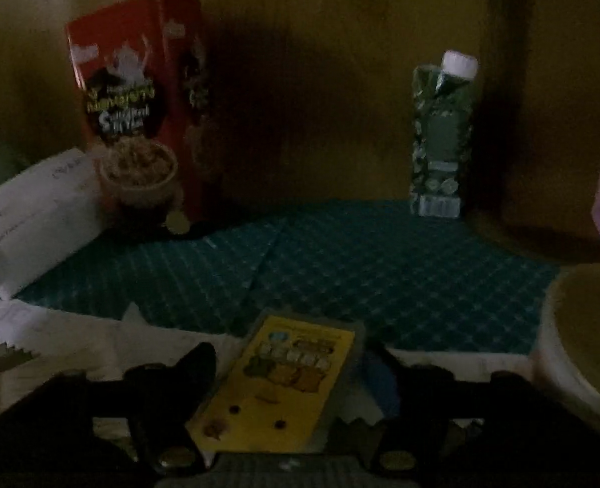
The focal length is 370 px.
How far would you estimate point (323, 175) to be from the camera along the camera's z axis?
0.295 meters

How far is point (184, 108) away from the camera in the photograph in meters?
0.239

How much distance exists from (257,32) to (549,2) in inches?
9.74

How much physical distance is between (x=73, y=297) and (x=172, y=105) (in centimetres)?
13.9

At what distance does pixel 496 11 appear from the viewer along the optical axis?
22.7cm

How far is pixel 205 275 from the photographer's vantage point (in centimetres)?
19.7

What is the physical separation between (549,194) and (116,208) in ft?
1.143

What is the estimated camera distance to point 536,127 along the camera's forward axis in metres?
0.250

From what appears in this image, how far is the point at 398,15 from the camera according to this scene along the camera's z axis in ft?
0.800

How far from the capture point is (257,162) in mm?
299

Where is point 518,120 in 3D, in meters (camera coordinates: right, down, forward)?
(0.175, -0.102, 0.253)

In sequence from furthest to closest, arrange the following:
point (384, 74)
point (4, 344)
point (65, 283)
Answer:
point (384, 74), point (65, 283), point (4, 344)

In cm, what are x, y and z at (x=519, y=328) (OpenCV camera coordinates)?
(8.7, 3.2, 12.6)

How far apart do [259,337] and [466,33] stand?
10.67 inches

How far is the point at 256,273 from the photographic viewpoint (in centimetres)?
19.3

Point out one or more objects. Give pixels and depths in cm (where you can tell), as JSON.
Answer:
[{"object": "yellow packet", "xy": [282, 380]}, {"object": "teal mat", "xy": [346, 261], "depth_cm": 19.6}]

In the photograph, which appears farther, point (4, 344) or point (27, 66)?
point (27, 66)

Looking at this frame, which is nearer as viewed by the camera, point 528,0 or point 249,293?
point 249,293
